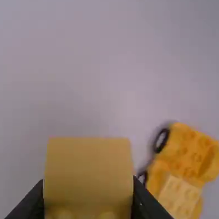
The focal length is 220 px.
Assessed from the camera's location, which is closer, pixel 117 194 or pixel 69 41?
pixel 117 194

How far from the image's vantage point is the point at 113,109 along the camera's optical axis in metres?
0.23

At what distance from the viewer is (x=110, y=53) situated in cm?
23.4

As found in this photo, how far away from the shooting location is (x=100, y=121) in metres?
0.23

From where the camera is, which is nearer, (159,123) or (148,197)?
(148,197)

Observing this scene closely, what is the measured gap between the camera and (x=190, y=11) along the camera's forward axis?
9.50 inches

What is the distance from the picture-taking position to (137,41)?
0.776 ft

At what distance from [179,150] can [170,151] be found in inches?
0.50

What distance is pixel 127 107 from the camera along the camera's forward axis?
23.4 cm

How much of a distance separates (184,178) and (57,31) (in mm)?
199

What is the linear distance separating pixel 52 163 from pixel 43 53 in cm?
17.5

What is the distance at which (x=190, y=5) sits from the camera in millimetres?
241

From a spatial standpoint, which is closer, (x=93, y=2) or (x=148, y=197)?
(x=148, y=197)

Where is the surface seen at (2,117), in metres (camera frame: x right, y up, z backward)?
(-0.116, -0.008, -0.225)

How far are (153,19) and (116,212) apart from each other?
0.703 feet

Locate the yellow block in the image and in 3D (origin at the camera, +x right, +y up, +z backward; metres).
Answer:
(88, 167), at (-0.008, -0.022, -0.082)

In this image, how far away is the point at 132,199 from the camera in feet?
0.26

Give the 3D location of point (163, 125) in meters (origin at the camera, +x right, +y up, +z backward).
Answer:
(0.056, -0.017, -0.236)
